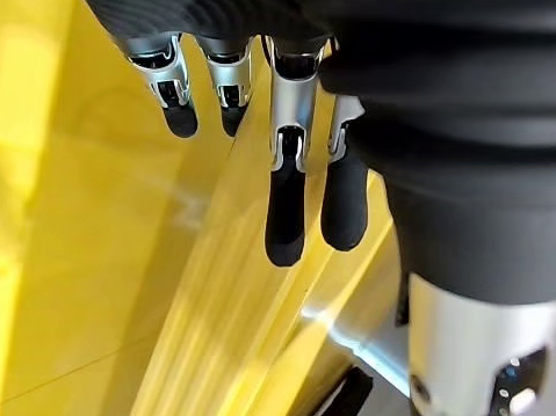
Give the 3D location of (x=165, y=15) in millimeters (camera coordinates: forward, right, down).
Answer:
(84, -26, -45)

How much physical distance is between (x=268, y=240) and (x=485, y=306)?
75 mm

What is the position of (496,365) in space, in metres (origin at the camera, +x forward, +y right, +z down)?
(0.067, 0.038, 0.028)

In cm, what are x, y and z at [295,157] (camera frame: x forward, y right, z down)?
(12.5, 0.6, -1.8)

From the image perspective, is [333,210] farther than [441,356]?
Yes

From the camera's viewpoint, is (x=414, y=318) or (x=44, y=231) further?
(x=44, y=231)

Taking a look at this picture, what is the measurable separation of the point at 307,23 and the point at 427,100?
0.147 ft

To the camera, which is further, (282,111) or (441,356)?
(282,111)

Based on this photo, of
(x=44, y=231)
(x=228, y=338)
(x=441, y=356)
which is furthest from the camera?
(x=44, y=231)

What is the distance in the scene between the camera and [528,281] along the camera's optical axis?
2.28 inches

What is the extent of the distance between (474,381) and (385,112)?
52mm

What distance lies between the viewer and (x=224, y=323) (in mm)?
160

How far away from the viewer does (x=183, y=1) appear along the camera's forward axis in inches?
3.10

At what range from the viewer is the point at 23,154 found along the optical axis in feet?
1.243

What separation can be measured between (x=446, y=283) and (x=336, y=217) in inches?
2.69

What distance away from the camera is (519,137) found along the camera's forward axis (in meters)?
0.049

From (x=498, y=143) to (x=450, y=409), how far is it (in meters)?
0.054

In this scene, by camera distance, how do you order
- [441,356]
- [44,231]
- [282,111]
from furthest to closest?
[44,231]
[282,111]
[441,356]

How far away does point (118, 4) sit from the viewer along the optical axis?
8.1cm

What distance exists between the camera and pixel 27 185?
394 millimetres

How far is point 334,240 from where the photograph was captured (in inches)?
5.21

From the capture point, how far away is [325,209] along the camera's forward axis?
0.438ft

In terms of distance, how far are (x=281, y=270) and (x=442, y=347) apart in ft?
0.261
